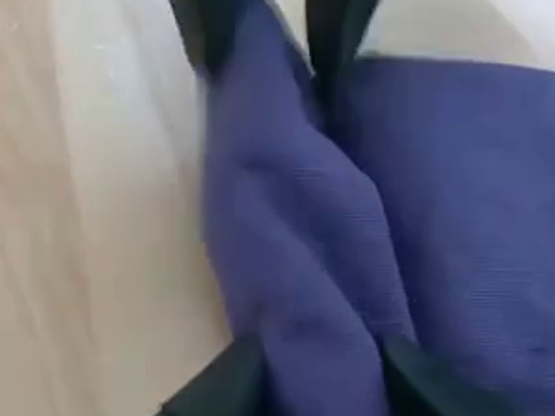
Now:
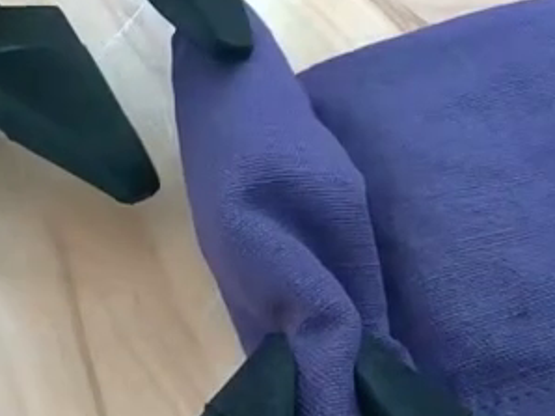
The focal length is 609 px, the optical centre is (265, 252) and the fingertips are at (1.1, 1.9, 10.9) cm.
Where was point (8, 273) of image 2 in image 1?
out of view
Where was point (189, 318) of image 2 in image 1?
[85, 265]
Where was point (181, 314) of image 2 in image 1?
[78, 259]
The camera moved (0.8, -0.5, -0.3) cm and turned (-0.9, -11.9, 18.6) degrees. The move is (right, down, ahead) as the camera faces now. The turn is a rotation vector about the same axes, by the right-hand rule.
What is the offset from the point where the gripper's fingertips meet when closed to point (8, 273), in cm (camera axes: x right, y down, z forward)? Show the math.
Match in image 1: out of view, so can't triangulate
Estimated depth ≈ 14.5 cm
Right of the camera = (x − centre x) × depth ÷ focal length = (8 − 265) × 14.5 ÷ 609 = -6.1 cm
Down from the camera = (y − centre y) × depth ÷ focal length = (273 − 252) × 14.5 ÷ 609 = 0.5 cm
Offset = (right, down, depth) − fingertips = (-6.1, 0.5, 14.5) − (1.1, 1.9, 10.9) = (-7.2, -1.4, 3.6) cm
Between the fingers? no
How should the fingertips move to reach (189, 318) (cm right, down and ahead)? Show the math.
Match in image 1: (85, 265)
Lens distortion: small
Corrected for the turn = (85, 265) rotated by (0.9, 11.9, -18.6) degrees = (226, 290)
Shift in x = 226 − 189 = 37 px
Pixels from centre = 226 − 265 = -39 px
Depth = (focal length × move right − pixels from centre × move ahead) ÷ shift = (609 × 0.8 − (-39) × (-0.3)) ÷ 37 = (487.2 − 11.7) ÷ 37 = 475.5 ÷ 37 = 12.9 cm
Right of the camera = (x − centre x) × depth ÷ focal length = (189 − 265) × 12.9 ÷ 609 = -1.6 cm
Down from the camera = (y − centre y) × depth ÷ focal length = (318 − 252) × 12.9 ÷ 609 = 1.4 cm
Offset = (right, down, depth) − fingertips = (-1.6, 1.4, 12.9) − (1.1, 1.9, 10.9) = (-2.7, -0.5, 2.0) cm
Between the fingers? no
